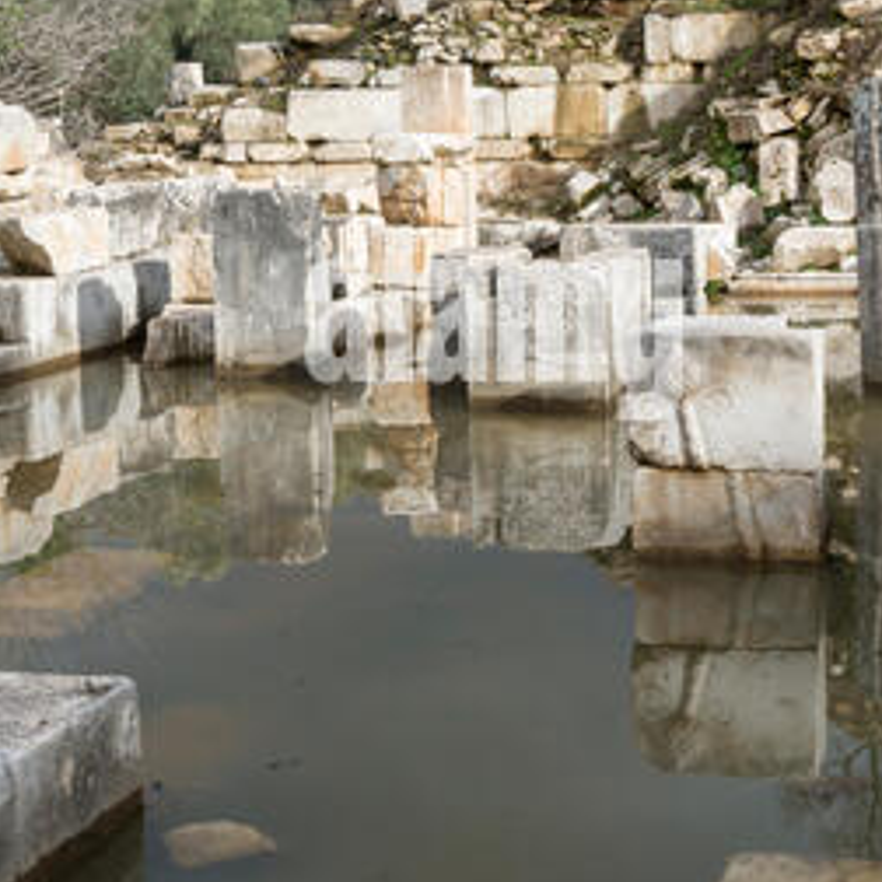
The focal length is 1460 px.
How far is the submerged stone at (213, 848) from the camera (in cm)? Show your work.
Edges: (167, 851), (269, 835)
Actual size ≈ 23.7 cm
Size in pixels = sqrt((269 - 167)^2 + (851 - 835)^2) = 103 px
Distance = focal length * actual size / size in pixels = 1460 * 23.7 / 103 = 335.9 cm
